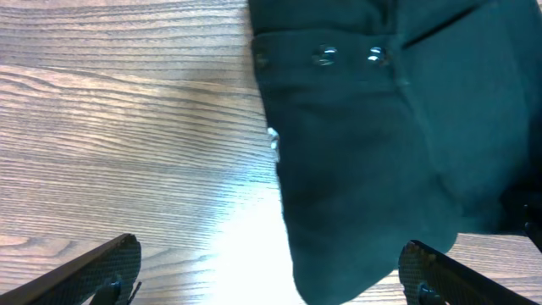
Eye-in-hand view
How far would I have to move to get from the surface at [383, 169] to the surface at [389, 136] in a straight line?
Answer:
Around 2.8 cm
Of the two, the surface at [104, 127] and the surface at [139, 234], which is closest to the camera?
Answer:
The surface at [104, 127]
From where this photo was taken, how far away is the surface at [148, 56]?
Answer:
Around 20.8 cm
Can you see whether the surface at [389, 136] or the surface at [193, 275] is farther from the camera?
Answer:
The surface at [193, 275]
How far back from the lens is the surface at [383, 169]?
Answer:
Around 22.6 cm
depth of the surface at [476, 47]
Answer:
Around 20.7 cm
